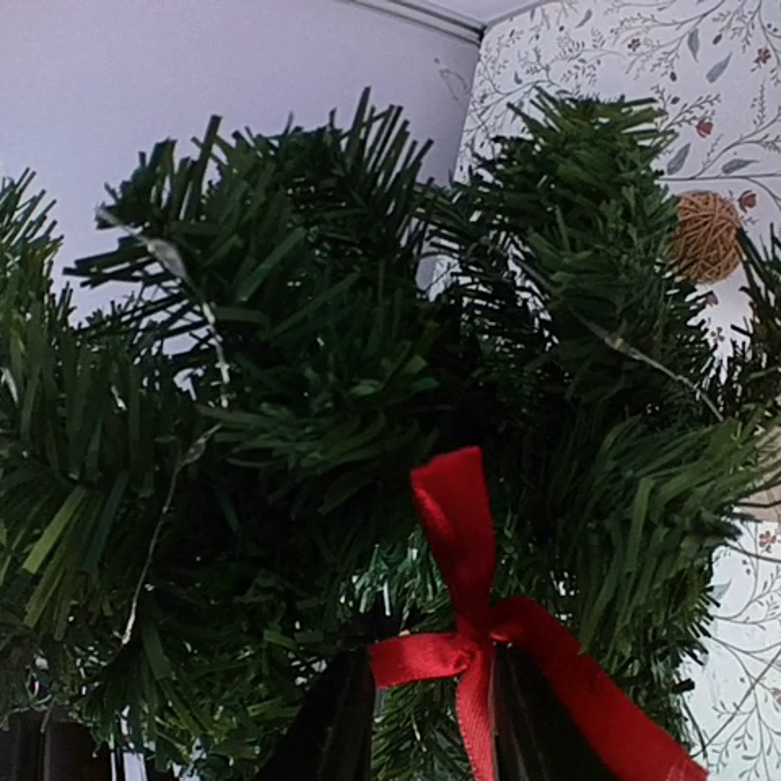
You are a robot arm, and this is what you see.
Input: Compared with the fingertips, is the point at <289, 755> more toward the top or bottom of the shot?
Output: Bottom
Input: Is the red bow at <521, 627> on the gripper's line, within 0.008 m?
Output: No
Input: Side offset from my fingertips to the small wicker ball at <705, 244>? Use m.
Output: Right 0.154 m
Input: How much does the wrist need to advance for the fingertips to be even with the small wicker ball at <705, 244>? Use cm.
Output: 21.2 cm
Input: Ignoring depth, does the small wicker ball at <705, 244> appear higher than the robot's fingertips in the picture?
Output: Yes
